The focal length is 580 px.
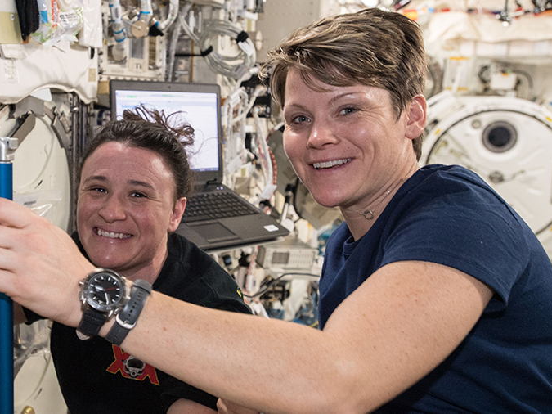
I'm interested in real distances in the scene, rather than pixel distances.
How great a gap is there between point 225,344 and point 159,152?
2.72 ft

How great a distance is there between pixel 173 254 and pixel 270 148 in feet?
6.65

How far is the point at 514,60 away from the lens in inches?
274

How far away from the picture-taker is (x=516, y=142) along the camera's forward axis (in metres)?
6.20

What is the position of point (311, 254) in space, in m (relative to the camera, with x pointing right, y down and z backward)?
(0.19, 0.26, -3.18)

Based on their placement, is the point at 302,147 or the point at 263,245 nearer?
the point at 302,147

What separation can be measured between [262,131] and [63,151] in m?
1.48

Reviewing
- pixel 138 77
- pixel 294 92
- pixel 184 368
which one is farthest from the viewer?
pixel 138 77

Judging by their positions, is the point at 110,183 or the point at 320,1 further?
the point at 320,1

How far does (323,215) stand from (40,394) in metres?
2.01

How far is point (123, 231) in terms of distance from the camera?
1.43 metres

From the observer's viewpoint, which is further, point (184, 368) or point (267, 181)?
point (267, 181)

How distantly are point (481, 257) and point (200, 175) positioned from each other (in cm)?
186

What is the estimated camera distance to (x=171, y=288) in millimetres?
1434

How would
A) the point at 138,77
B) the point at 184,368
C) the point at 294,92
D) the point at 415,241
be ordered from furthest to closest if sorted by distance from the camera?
the point at 138,77 > the point at 294,92 > the point at 415,241 > the point at 184,368

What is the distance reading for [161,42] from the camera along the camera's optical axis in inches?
110

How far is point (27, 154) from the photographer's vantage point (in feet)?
6.26

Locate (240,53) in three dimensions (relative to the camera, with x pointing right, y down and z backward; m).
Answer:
(-0.19, -0.82, -3.10)

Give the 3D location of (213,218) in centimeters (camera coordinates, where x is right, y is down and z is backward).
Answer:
(-26, 5, -239)

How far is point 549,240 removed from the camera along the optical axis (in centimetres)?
664

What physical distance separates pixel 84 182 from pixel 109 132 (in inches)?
6.3

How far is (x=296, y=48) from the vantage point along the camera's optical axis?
1288 millimetres

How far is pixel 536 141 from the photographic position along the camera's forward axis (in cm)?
616
